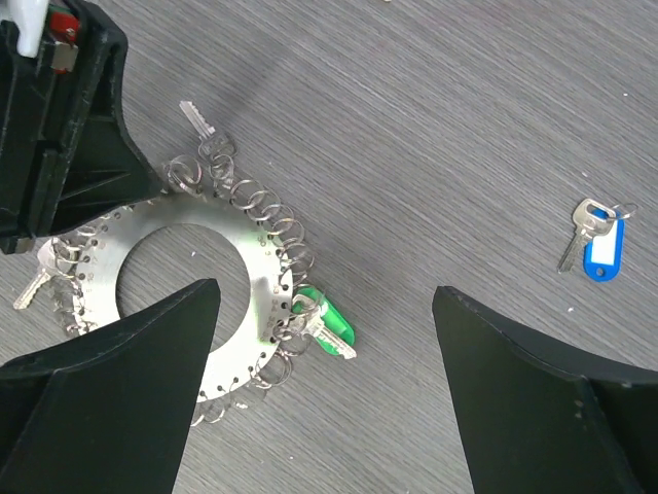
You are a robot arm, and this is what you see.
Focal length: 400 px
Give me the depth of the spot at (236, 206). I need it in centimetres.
That's 26.5 cm.
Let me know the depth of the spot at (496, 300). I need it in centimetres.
That's 26.0 cm.
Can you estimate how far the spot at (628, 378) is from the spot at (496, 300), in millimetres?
Around 207 mm.
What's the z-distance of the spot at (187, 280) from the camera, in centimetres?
I'd say 26.1 cm.
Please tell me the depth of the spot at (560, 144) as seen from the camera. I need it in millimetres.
The camera is 270 mm from the spot at (560, 144).
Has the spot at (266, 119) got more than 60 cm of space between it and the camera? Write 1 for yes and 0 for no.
0
